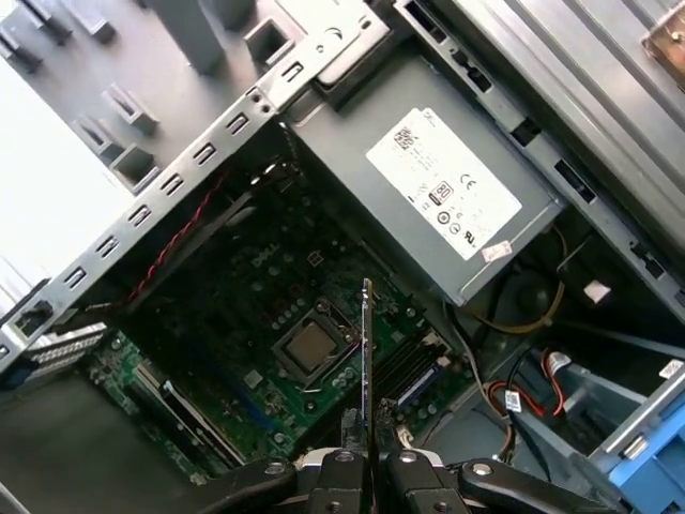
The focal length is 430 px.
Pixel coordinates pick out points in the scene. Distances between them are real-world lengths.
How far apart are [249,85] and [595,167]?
0.285m

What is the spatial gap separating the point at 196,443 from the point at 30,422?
0.121 meters

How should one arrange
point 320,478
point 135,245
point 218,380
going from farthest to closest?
1. point 218,380
2. point 135,245
3. point 320,478

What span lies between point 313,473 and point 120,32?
1.339 ft

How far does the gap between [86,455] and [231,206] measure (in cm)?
22.4

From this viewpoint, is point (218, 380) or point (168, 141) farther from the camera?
point (168, 141)

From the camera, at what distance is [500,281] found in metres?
0.378

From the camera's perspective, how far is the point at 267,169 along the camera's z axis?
328 mm

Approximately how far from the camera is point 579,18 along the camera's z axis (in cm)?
38.2

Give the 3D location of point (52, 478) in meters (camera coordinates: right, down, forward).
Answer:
(-0.184, 0.138, 0.268)

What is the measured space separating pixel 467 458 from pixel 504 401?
8.5cm

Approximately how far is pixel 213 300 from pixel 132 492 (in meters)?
0.154

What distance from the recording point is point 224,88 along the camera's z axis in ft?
1.221

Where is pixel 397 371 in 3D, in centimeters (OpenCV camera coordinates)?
(4.8, 9.2, 35.9)

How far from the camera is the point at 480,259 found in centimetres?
22.5

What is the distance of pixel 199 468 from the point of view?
1.188 ft

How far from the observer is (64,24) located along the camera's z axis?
0.367m

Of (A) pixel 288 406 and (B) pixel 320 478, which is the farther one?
(A) pixel 288 406

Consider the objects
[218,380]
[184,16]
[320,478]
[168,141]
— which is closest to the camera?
[320,478]

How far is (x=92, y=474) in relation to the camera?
293mm

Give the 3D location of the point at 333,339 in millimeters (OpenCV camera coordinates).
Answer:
(-6, 65, 361)

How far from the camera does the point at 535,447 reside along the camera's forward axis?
303mm
